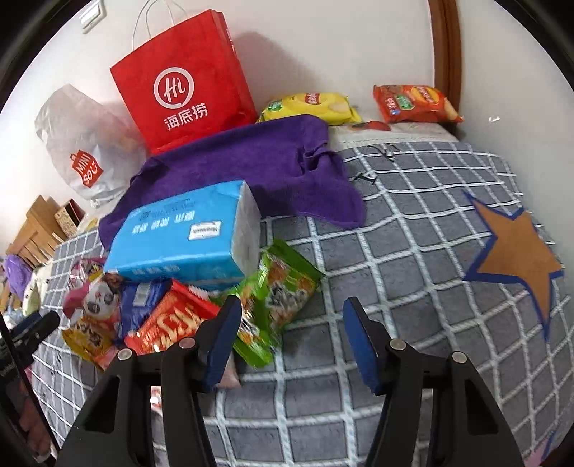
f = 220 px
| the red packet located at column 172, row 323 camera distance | 12.1 cm |
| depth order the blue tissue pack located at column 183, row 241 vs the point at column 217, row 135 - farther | The point at column 217, row 135 |
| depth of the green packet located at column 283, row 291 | 13.7 cm |
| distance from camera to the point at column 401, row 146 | 27.1 cm |
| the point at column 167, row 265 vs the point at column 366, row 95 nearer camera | The point at column 167, row 265 |
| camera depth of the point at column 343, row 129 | 34.6 cm |
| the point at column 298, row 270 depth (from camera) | 14.6 cm |
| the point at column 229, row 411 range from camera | 11.8 cm |
